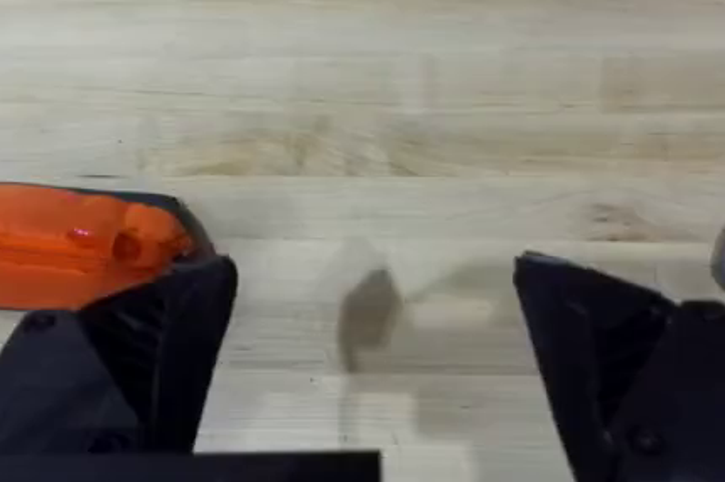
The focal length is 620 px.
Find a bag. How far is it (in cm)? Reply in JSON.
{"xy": [10, 245], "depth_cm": 35.3}
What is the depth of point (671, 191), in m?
0.423
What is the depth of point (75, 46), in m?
0.471
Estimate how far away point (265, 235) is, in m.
0.439
